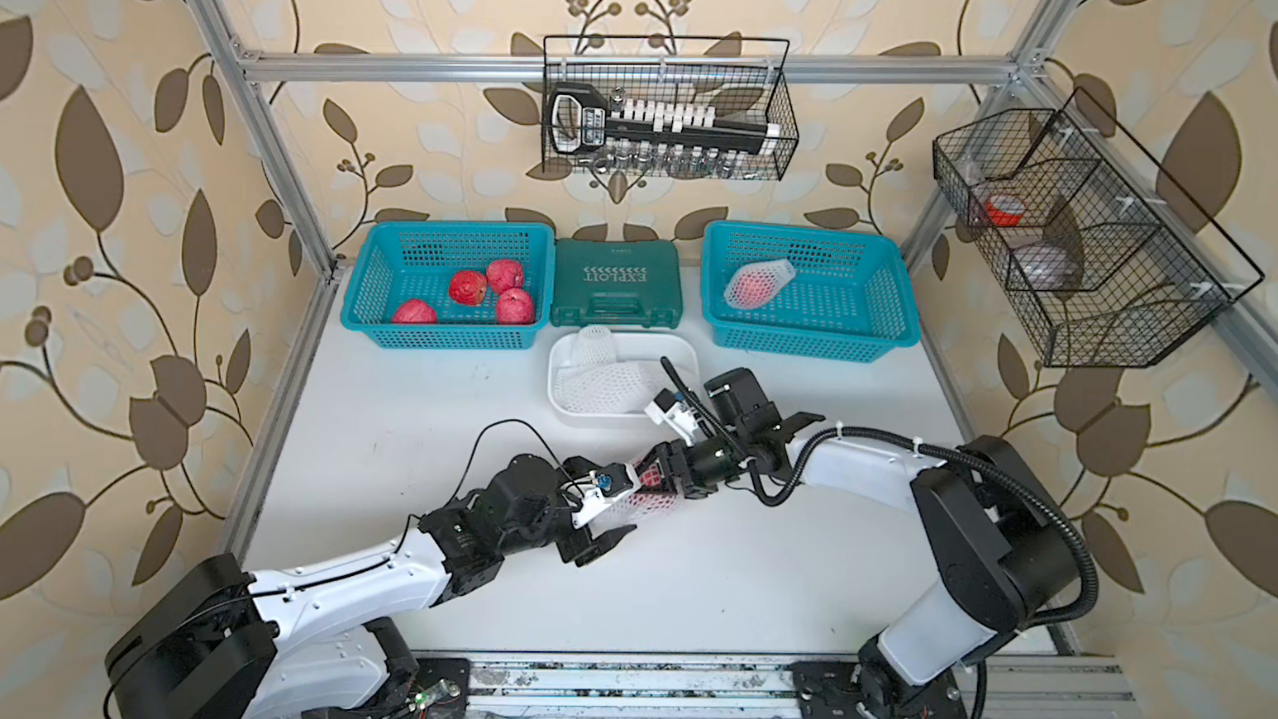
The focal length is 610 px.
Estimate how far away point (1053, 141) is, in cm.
84.2
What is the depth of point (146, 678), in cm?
42.9
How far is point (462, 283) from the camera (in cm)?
112.1
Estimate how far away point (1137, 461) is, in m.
0.752
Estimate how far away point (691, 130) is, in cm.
83.8
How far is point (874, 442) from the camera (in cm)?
58.7
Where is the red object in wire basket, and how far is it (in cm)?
(1005, 211), 82.2 cm
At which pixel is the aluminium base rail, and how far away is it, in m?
(454, 696), 0.744 m
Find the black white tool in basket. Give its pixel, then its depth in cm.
(632, 132), 84.8 cm
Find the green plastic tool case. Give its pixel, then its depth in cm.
(596, 283), 114.0 cm
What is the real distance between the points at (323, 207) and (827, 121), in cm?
92.9
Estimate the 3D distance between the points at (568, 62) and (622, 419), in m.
0.547
